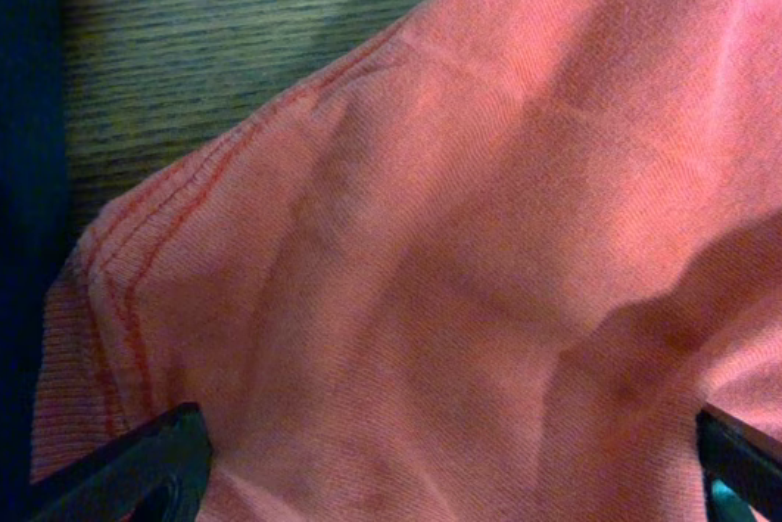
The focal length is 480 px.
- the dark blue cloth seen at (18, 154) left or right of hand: Left
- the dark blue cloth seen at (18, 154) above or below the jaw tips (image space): Above
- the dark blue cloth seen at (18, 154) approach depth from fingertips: 1.8 cm
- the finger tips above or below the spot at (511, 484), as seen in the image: Above
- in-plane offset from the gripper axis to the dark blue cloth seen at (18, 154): Left 7.9 cm, up 5.0 cm
